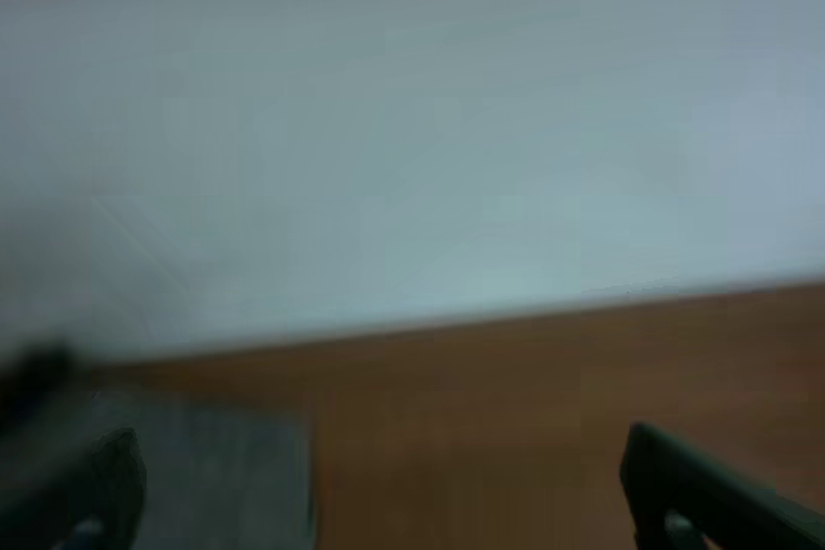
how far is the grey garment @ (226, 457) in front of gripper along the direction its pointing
25.1 cm
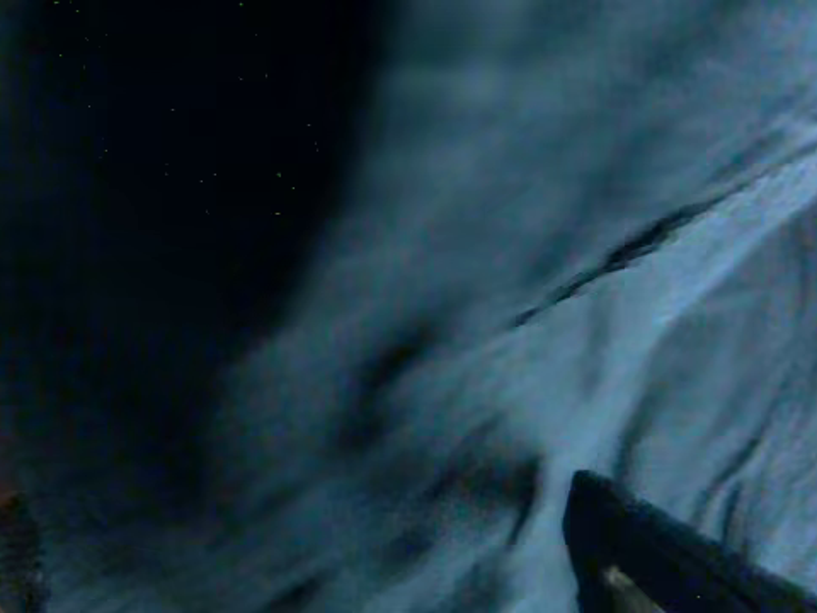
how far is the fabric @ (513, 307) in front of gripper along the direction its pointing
6.0 cm
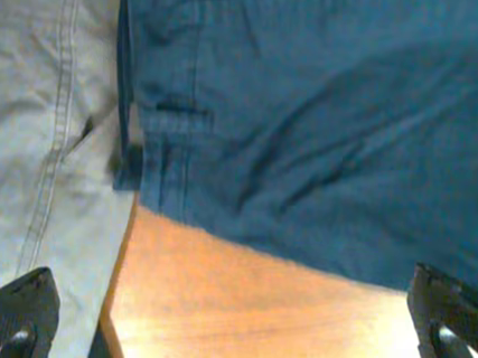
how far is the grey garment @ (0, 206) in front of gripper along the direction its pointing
13.4 cm
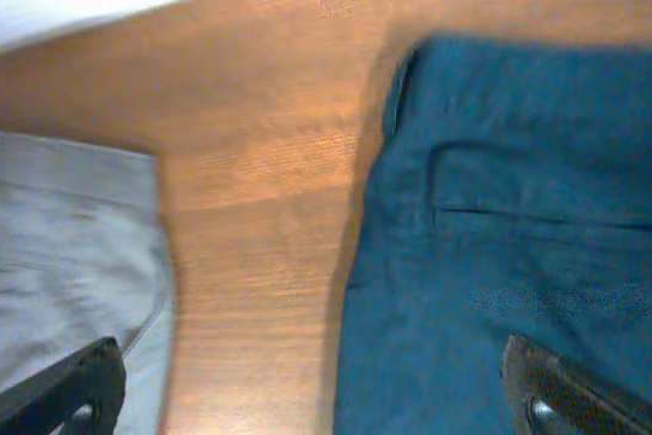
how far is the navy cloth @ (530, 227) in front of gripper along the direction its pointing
12.2 cm
